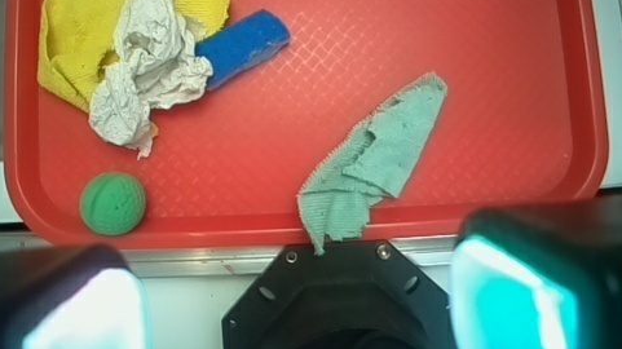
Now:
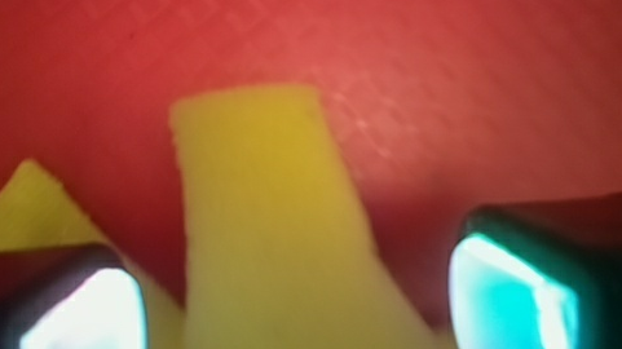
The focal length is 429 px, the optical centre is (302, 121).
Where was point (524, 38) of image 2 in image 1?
out of view
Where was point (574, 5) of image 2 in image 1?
out of view
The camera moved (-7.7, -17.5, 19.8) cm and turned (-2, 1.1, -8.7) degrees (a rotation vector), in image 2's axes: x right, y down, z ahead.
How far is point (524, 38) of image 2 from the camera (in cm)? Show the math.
Same point in image 1: out of view, so can't triangulate
Depth ~ 11.2 cm
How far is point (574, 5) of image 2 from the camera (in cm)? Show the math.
Same point in image 1: out of view, so can't triangulate
Depth ~ 11.3 cm
